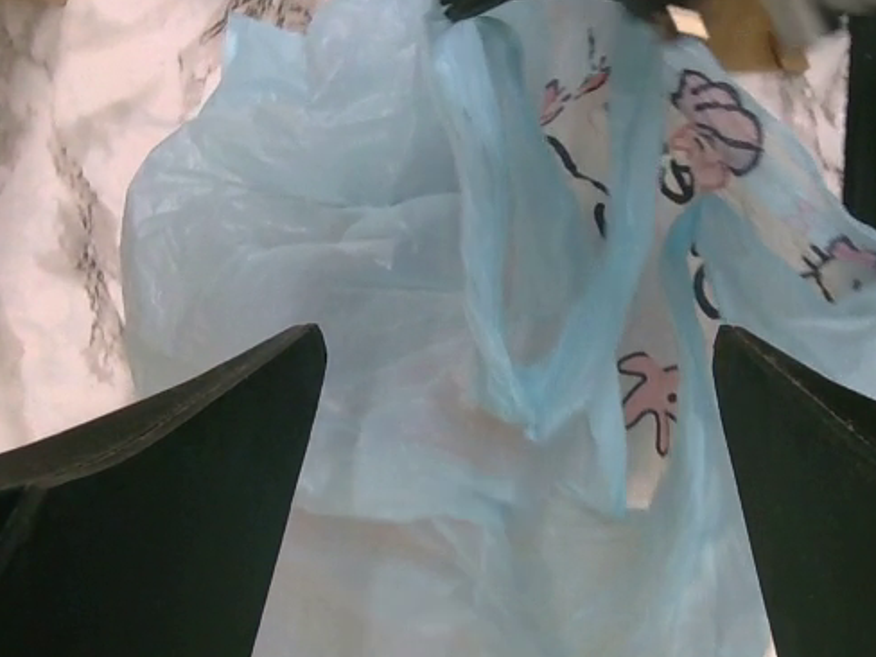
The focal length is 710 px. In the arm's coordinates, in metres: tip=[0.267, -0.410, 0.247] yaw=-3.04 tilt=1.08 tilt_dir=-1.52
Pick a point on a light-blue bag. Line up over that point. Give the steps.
Light-blue bag: at (325, 227)
Where the gripper would land: (494, 375)
Error right in the image ≈ -0.058 m
Error up in the image ≈ 0.043 m
Image right, in the arm's axes = (cos(yaw), sin(yaw)) = (cos(-3.04), sin(-3.04)) = (-0.995, -0.101)
Image up, in the arm's axes = (-sin(yaw), cos(yaw)) = (0.101, -0.995)
Move = error right × image right + error up × image up = -0.058 × (-0.995, -0.101) + 0.043 × (0.101, -0.995) = (0.062, -0.037) m
Target = tip + move = (0.267, -0.410) + (0.062, -0.037) = (0.329, -0.447) m
Distance to move = √(0.062² + (-0.037)²) = 0.072 m
Already lined up (within 0.02 m)? 0.072 ≥ 0.02, so no
